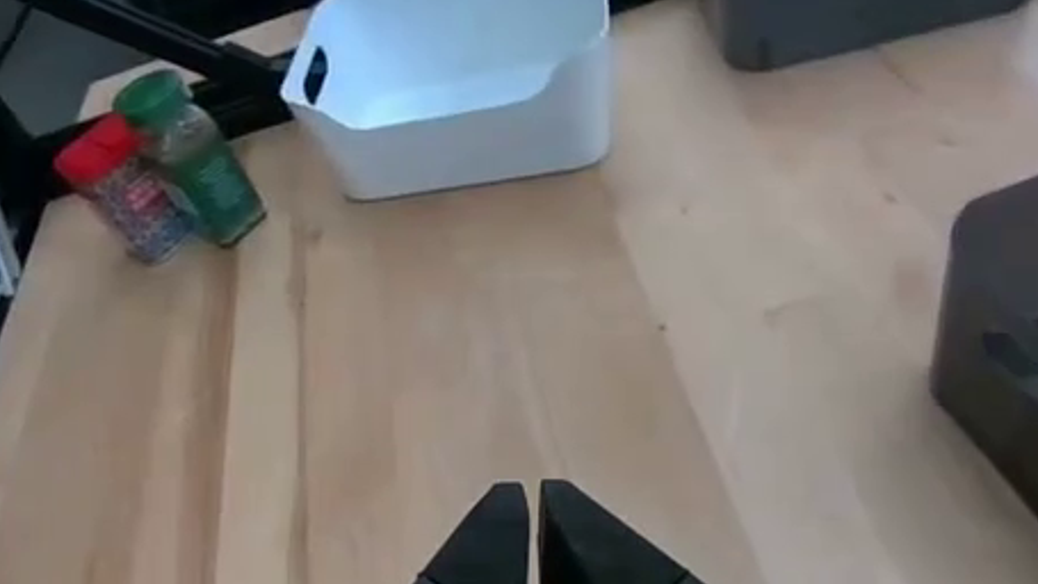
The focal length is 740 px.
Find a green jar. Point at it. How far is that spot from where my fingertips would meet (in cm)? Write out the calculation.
Where the fingertips would meet: at (528, 505), depth ~ 10.9 cm
Green jar: at (188, 151), depth ~ 45.0 cm
Ahead = object depth - fingertip depth = 45.0 - 10.9 = 34.1 cm
Right of the fingertips ~ -17.5 cm
Down from the fingertips ~ -15.8 cm
Total distance = sqrt(ahead**2 + right**2 + down**2) = sqrt(34.1**2 + (-17.5)**2 + (-15.8)**2) = 41.5 cm
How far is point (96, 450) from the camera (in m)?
0.420
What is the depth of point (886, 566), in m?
0.273
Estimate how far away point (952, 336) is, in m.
0.275
